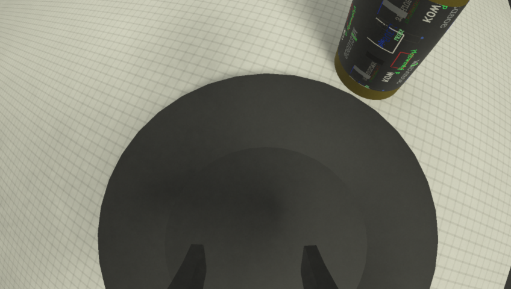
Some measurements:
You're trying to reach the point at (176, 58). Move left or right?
left
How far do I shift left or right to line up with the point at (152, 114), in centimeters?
left: 8.0
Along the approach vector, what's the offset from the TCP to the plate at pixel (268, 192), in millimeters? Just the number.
53
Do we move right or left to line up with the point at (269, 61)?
right
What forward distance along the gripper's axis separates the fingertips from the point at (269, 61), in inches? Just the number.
4.3
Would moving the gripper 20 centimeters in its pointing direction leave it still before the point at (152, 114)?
Nope.
